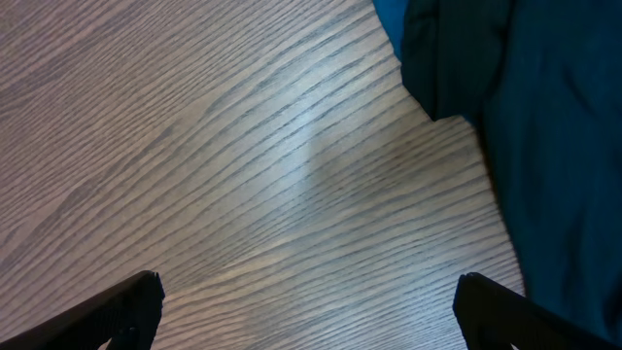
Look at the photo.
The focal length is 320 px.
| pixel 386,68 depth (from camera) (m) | 0.211 |
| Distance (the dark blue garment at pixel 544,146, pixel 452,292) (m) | 0.121 |
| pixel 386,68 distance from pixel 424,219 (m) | 0.110 |
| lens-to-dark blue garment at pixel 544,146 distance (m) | 0.192 |
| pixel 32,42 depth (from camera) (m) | 0.249 |
